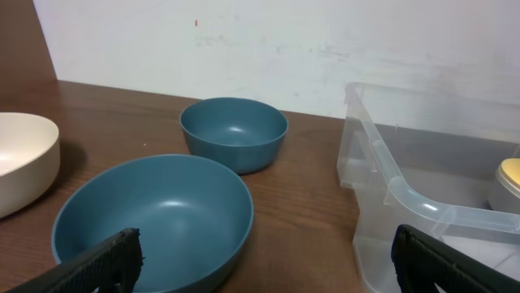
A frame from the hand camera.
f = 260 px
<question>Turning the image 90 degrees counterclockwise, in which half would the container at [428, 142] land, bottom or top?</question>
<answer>Top</answer>
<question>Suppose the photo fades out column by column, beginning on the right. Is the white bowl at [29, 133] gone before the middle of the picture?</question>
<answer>No</answer>
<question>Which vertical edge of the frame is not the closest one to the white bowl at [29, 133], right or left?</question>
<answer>Right</answer>
